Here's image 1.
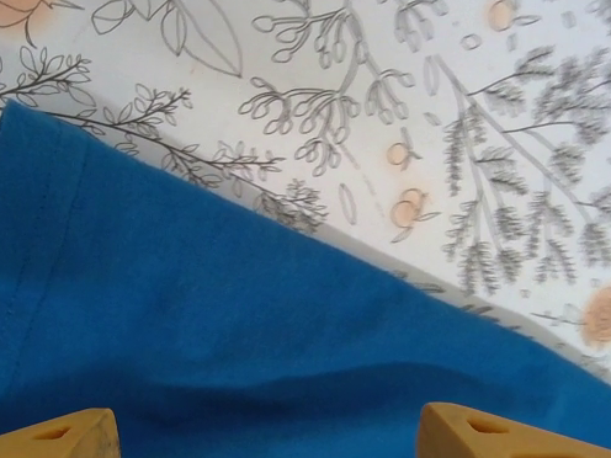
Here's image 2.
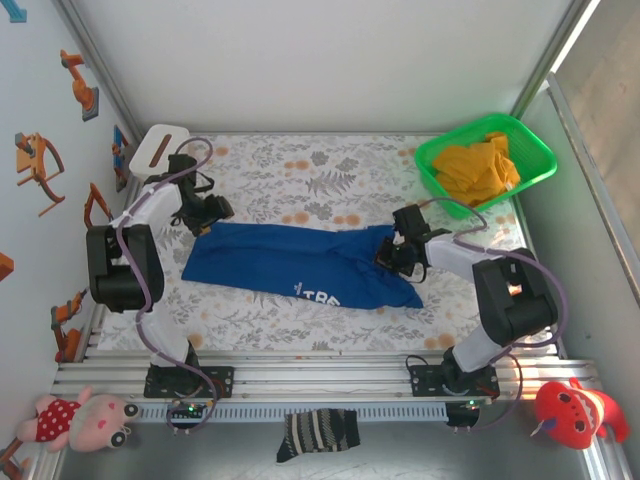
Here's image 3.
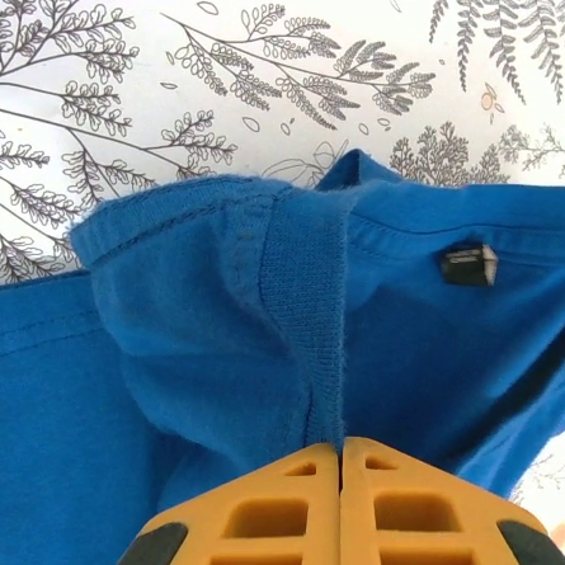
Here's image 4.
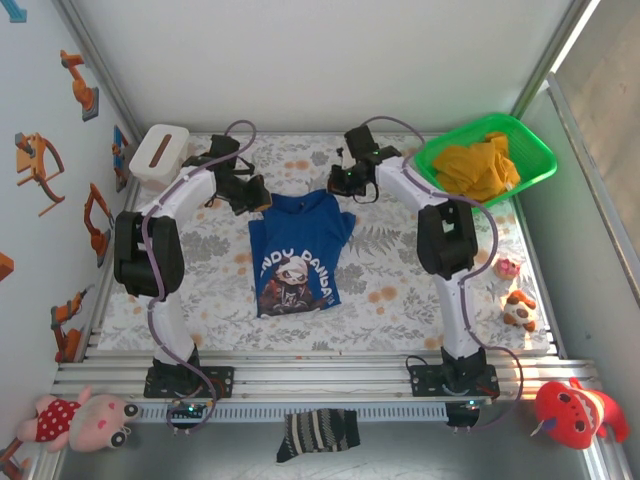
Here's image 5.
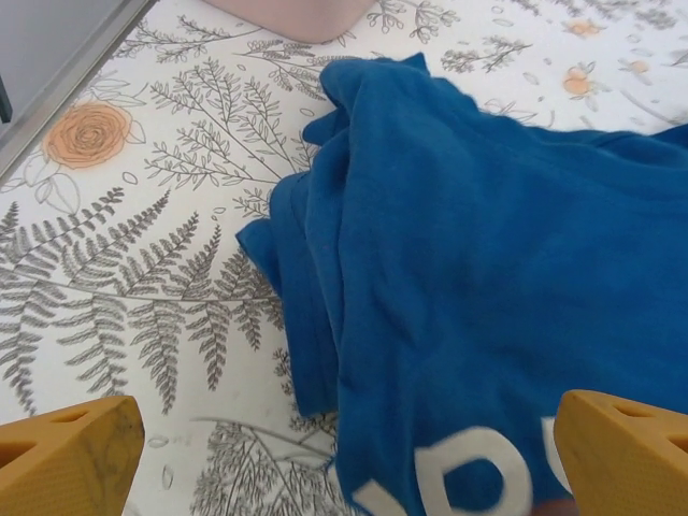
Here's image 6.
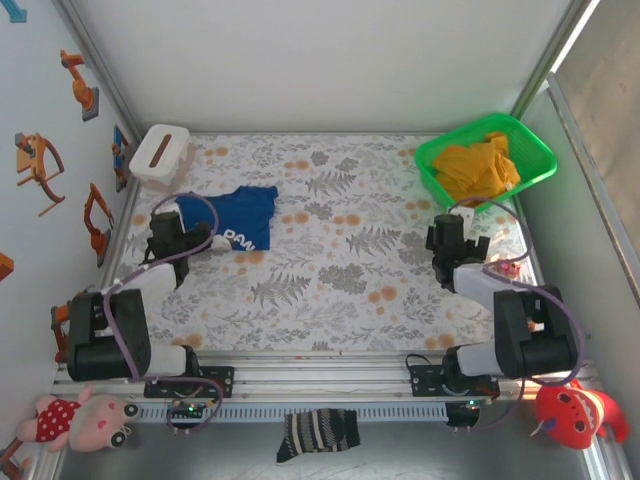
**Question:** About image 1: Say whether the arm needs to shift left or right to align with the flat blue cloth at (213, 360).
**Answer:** left

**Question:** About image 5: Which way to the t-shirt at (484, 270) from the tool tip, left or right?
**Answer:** right

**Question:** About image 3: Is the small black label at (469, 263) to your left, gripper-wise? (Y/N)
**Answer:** N

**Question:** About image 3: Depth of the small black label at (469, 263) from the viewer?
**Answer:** 169 mm

